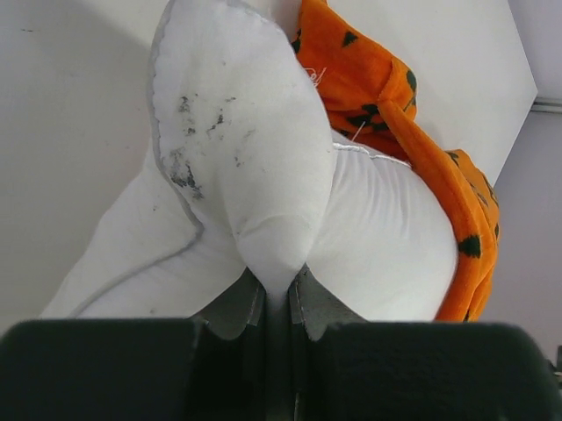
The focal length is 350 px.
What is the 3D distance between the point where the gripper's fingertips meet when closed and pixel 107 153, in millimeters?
204

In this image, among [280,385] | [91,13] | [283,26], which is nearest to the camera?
[280,385]

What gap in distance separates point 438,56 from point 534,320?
0.660 m

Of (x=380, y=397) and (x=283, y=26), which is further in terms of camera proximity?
(x=283, y=26)

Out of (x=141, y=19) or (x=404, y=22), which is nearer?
(x=141, y=19)

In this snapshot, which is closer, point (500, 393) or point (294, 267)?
point (500, 393)

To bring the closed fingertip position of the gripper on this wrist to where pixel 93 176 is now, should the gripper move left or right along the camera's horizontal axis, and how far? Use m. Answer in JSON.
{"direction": "left", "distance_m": 0.153}

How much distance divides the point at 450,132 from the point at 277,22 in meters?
0.424

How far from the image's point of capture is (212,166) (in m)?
0.137

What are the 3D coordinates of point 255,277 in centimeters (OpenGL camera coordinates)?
(-0.8, -1.9, -10.6)

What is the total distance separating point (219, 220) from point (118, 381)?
119 mm

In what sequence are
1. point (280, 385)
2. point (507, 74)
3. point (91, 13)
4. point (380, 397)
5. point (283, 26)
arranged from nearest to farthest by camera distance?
point (380, 397), point (280, 385), point (91, 13), point (283, 26), point (507, 74)

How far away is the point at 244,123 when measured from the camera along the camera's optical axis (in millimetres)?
134

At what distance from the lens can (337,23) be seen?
1.051 ft

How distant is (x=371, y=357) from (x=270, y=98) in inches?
4.84

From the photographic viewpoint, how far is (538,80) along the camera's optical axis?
31.70 inches

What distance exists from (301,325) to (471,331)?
1.63 inches

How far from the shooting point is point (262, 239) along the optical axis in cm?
11.8

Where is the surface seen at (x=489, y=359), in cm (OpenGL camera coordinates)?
(1.9, -1.3, -3.1)

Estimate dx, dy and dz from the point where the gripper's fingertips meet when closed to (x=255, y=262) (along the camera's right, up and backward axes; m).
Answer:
(-0.007, 0.002, 0.035)

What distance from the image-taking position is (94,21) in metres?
0.245

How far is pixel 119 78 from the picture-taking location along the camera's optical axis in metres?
0.267

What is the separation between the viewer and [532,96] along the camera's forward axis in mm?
835

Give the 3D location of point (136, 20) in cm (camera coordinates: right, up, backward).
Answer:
(-11.2, 15.0, -26.1)

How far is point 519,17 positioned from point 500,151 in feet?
0.934

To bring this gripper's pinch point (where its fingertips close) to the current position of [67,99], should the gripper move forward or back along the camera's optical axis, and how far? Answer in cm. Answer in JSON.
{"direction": "forward", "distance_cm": 10.1}

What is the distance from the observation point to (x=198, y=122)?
136 millimetres
